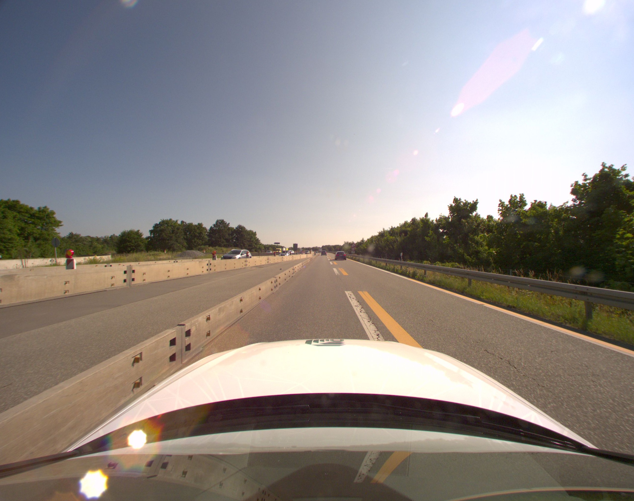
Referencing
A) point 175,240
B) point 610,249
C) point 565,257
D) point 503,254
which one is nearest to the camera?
point 610,249

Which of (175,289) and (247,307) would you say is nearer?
(247,307)

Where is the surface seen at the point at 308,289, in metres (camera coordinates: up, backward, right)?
(-1.55, -9.30, -0.53)

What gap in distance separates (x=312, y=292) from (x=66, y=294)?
785 centimetres

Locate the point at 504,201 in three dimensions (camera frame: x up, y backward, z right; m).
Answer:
(2.81, -14.23, 11.00)

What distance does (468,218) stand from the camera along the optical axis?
68.7ft

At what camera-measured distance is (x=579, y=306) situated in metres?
5.20

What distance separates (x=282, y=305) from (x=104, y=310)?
4489 millimetres

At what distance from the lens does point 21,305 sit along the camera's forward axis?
6.32 metres

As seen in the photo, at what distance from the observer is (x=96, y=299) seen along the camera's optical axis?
7252 mm

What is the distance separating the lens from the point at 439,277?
35.8 feet

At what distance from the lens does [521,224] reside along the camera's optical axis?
494 inches

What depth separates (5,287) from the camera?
20.2ft

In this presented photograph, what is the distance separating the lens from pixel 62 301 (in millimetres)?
6880

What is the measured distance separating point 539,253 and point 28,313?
17861 mm

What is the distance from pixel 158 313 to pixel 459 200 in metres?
23.7

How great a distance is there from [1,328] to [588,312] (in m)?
11.9

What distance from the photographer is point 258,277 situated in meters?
13.8

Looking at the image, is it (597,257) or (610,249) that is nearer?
(610,249)

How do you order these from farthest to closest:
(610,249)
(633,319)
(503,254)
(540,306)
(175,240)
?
(175,240), (503,254), (610,249), (540,306), (633,319)

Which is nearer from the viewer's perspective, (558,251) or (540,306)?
(540,306)

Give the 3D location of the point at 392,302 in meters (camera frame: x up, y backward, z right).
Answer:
(-1.52, -6.84, 2.05)

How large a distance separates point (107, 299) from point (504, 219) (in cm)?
1851
